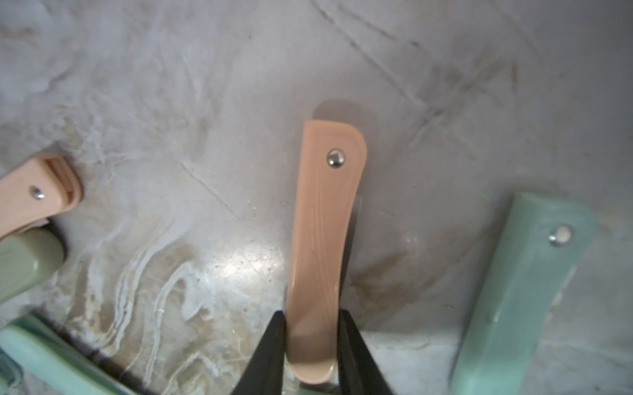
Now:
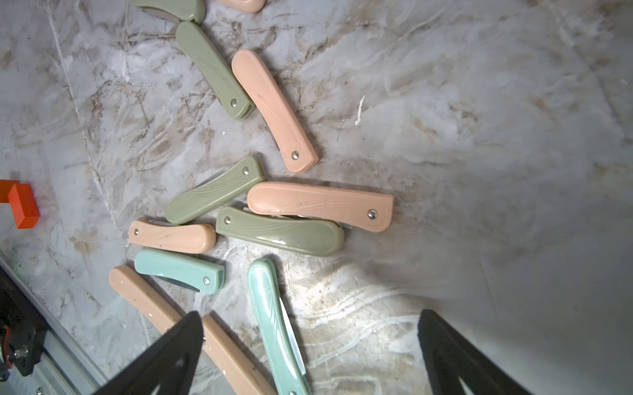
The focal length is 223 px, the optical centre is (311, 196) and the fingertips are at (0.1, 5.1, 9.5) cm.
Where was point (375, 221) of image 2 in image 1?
[48, 201]
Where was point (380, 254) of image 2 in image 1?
[105, 228]
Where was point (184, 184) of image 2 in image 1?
out of view
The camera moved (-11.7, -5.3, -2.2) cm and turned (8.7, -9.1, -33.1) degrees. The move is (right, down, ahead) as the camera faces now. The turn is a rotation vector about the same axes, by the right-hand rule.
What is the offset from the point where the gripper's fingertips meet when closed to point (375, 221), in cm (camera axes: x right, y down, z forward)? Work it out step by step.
Same point in image 1: (48, 201)
Lens distortion: small
With the camera's turn undone = (48, 201) rotated by (-8.7, 9.1, 33.1) degrees = (147, 118)
Disparity in x = 147 - 375 = -228 px
Pixels from centre = 147 - 311 = -164 px
Depth = (focal length * move right - pixels from centre * move ahead) / disparity = (223 * (-11.7) - (-164) * (-2.2)) / (-228) = (-2609.1 - 360.8) / (-228) = -2969.9 / (-228) = 13.0 cm
Right of the camera = (x - centre x) * depth / focal length = (375 - 311) * 13.0 / 223 = 3.7 cm
Down from the camera = (y - centre y) * depth / focal length = (221 - 196) * 13.0 / 223 = 1.5 cm
From the fingertips = (right, down, depth) - fingertips = (3.7, 1.5, 13.0) - (0.1, 5.1, 9.5) = (3.6, -3.6, 3.5) cm
Would the fingertips close on that exact spot? no
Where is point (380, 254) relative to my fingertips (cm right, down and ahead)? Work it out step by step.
Same point in image 1: (105, 228)
Lens distortion: small
With the camera's turn undone = (105, 228) rotated by (-8.7, 9.1, 33.1) degrees = (167, 160)
Disparity in x = 167 - 380 = -213 px
Pixels from centre = 167 - 311 = -144 px
Depth = (focal length * move right - pixels from centre * move ahead) / disparity = (223 * (-11.7) - (-144) * (-2.2)) / (-213) = (-2609.1 - 316.8) / (-213) = -2925.9 / (-213) = 13.7 cm
Right of the camera ~ 4.3 cm
Down from the camera ~ 3.4 cm
From the fingertips = (right, down, depth) - fingertips = (4.3, 3.4, 13.7) - (0.1, 5.1, 9.5) = (4.2, -1.7, 4.2) cm
Would the fingertips close on that exact spot? no
